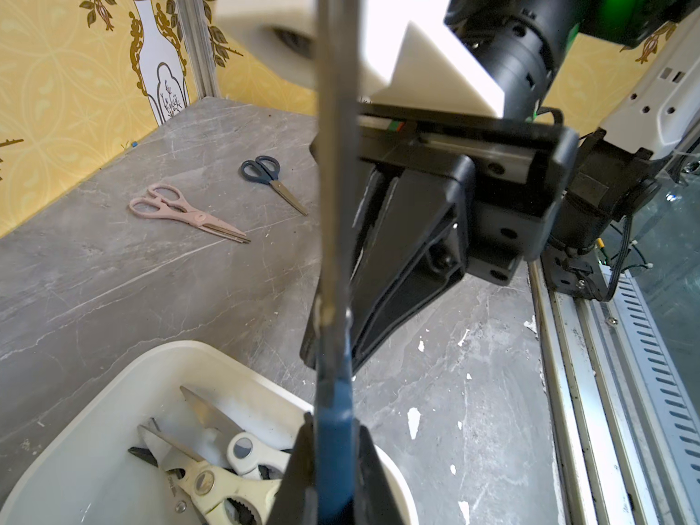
Q1. i need the depth for the white storage box near (88, 493)
Give it in meters. A rough figure will do. Reply in plain English.
A1. It's 0.24 meters away.

Q2. lateral offset of the white storage box near (88, 493) from the gripper fingers (meters)? A rough figure will do. Reply in plain English.
A2. Looks like 0.19 meters left.

Q3. Looking at the wrist feed, should the fingers be moved up or down to point at the white storage box near (88, 493)? Reply in plain English.
A3. Down from the camera's view.

